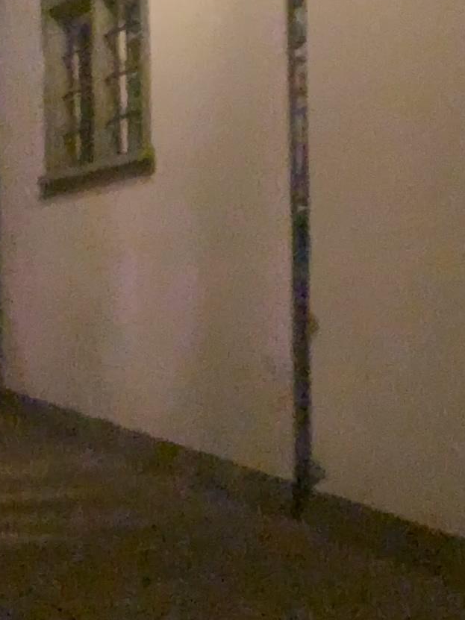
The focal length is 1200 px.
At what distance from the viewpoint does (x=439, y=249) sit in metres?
4.95

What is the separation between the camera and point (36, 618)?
441 centimetres

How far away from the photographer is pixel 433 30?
4954 mm

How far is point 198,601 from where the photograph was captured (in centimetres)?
458
